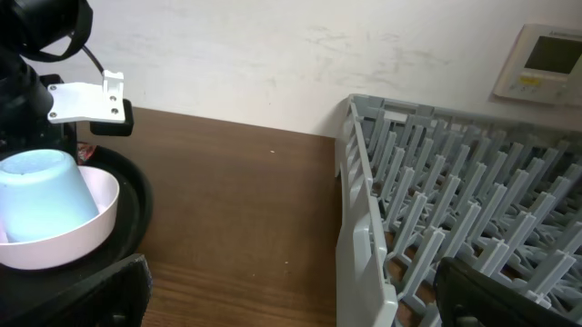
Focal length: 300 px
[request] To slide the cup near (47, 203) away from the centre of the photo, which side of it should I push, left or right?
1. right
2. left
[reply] 1
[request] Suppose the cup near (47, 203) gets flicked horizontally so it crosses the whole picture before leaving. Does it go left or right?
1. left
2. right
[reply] 2
